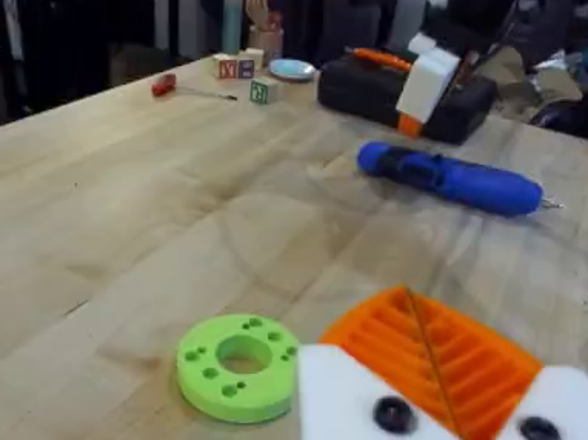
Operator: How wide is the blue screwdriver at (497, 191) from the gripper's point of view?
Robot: About 1.6 in, judging by the image.
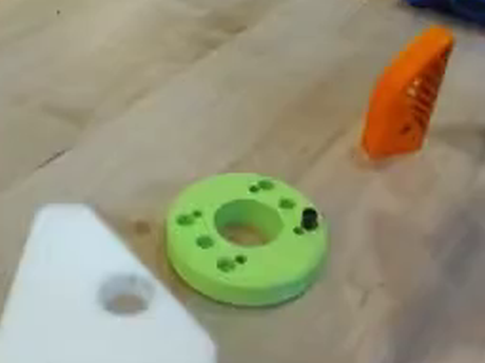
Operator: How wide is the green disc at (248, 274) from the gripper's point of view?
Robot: About 3.4 in, judging by the image.
